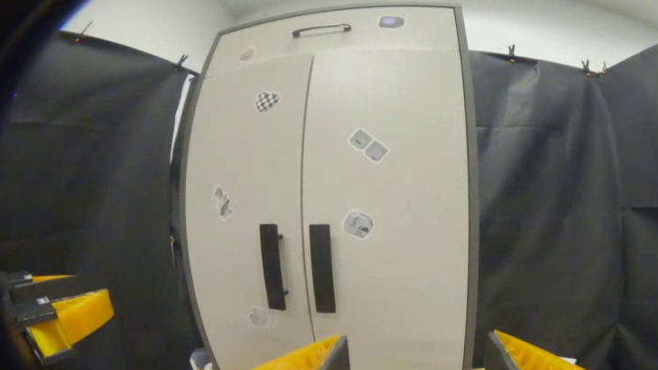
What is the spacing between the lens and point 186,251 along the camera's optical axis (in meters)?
0.493

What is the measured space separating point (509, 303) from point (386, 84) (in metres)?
0.969

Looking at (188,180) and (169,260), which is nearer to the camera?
(188,180)

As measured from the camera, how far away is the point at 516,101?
36.51 inches

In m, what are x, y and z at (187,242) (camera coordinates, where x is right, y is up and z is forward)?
(-0.280, -0.108, 0.494)

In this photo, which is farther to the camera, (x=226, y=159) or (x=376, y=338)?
(x=226, y=159)

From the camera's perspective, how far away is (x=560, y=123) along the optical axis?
0.849 meters

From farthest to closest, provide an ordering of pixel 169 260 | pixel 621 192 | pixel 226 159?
pixel 169 260, pixel 621 192, pixel 226 159

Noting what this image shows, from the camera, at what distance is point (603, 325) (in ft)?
2.004

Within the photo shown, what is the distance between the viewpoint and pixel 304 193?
439mm

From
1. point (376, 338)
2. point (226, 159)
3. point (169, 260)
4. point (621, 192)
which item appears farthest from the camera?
point (169, 260)

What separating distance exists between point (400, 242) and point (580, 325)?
1.038 meters

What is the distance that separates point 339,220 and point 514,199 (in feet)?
2.614

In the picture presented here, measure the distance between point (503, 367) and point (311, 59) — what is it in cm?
53.6

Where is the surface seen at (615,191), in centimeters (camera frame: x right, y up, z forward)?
(107.6, 2.6, 69.6)

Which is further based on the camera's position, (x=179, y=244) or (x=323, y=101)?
(x=179, y=244)

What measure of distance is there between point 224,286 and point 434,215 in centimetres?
39.0

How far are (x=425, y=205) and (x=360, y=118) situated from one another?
179mm

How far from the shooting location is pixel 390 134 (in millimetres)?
419

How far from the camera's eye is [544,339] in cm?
73.0

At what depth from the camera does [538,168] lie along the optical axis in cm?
86.3

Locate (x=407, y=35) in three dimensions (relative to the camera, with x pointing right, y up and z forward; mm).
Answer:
(117, 322, 457)

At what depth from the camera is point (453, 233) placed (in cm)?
38.9
